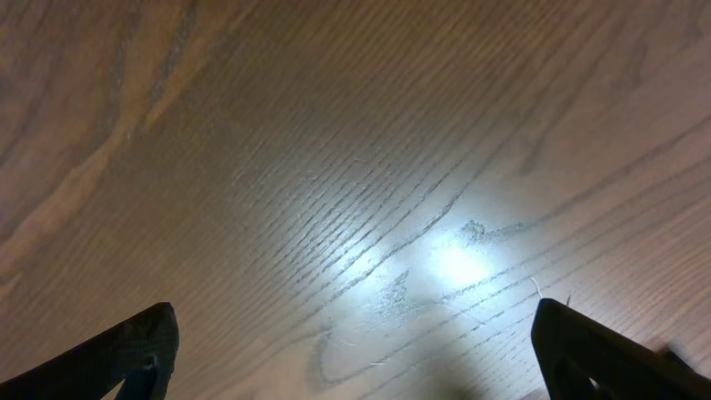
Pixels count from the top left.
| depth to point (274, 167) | 22.1 cm |
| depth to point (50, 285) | 24.9 cm |
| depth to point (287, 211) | 23.2 cm |
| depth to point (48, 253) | 24.0 cm |
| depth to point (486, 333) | 27.3 cm |
